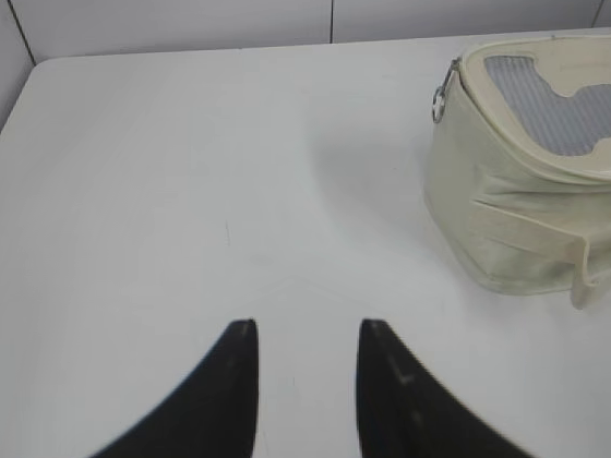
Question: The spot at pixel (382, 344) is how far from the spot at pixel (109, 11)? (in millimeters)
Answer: Approximately 638 mm

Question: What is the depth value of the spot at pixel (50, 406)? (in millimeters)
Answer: Approximately 357 mm

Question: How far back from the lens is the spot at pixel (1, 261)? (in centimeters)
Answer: Approximately 43.6 cm

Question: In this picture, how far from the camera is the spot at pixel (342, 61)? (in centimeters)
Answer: Approximately 64.9 cm

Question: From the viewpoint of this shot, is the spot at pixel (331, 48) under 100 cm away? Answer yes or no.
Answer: Yes

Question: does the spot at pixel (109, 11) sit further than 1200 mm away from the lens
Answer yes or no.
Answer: No

